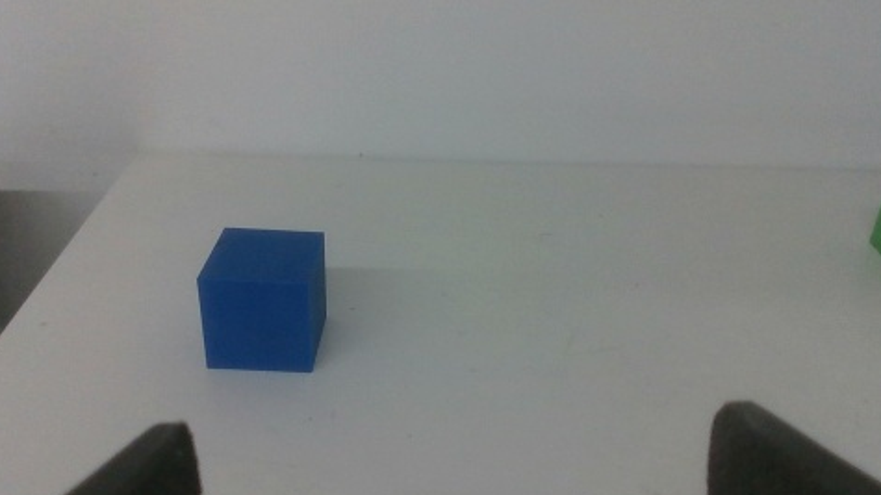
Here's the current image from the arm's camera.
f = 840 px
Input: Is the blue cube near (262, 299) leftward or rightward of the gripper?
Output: Left, I think.
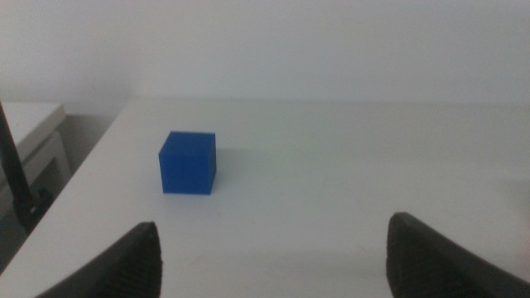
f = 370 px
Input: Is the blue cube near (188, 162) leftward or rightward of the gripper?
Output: Left, I think.
